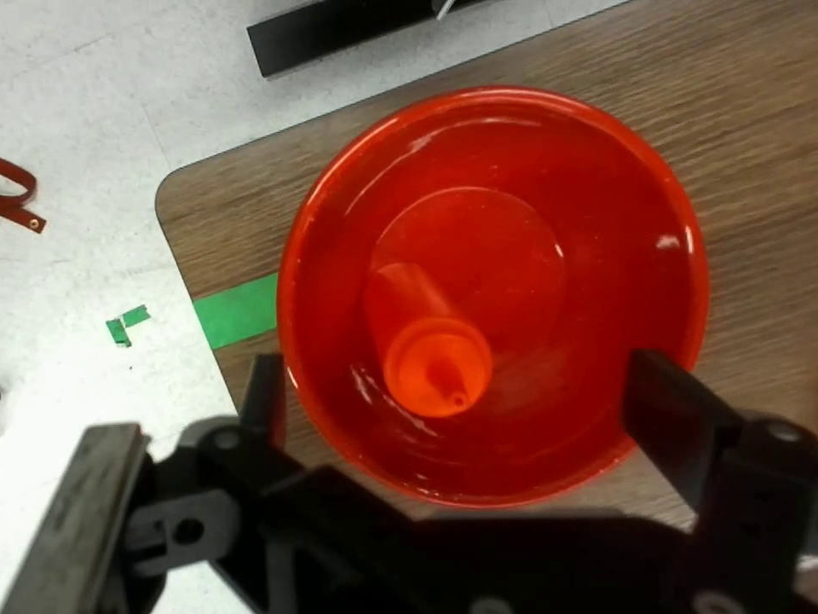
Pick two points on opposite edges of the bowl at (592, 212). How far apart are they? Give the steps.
Physical size ~ 14.9 cm
Opposite edges: (363, 471), (615, 119)
Size in pixels = sqrt((615 - 363)**2 + (471 - 119)**2) = 433 px
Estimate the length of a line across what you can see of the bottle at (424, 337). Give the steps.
Physical size ~ 3.2 cm
Opposite edges: (383, 375), (456, 309)
Size in pixels = sqrt((456 - 383)**2 + (375 - 309)**2) = 98 px
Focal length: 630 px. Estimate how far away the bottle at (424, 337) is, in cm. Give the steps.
Distance = focal length * physical size / size in pixels = 630 * 3.2 / 98 = 20.6 cm
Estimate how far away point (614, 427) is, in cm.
23.2
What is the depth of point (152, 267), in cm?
97.3
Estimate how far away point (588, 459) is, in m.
0.230
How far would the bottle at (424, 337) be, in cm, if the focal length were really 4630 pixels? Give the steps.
Distance = focal length * physical size / size in pixels = 4630 * 3.2 / 98 = 151.2 cm
